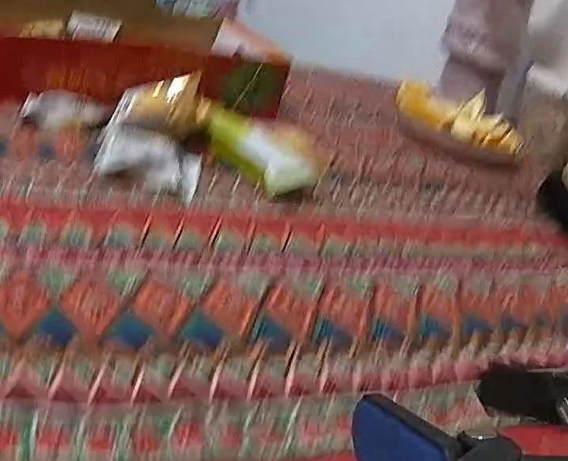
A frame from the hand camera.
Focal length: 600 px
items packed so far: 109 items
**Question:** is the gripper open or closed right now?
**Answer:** the gripper looks open, with a gap between its two jaws.

**Question:** Find the depth of the spot at column 492, row 94. Measure in cm.
**Answer:** 90.0

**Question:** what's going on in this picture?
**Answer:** a blurry view of a colorful patterned cloth with some shiny packets, a green and white package, a red box and a dish of yellow pieces on it, with part of a gripper at the bottom right.

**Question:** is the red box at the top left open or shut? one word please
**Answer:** open

**Question:** By how much does the camera's distance to the patterned tablecloth at column 12, row 281 exceed its distance to the spot at column 394, row 447 in cm?
**Answer:** 15.8

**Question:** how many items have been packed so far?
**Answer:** 109 items

**Question:** For the log: distance between the open red cardboard box at column 115, row 59 and the patterned tablecloth at column 12, row 281 in cm?
**Answer:** 30.5

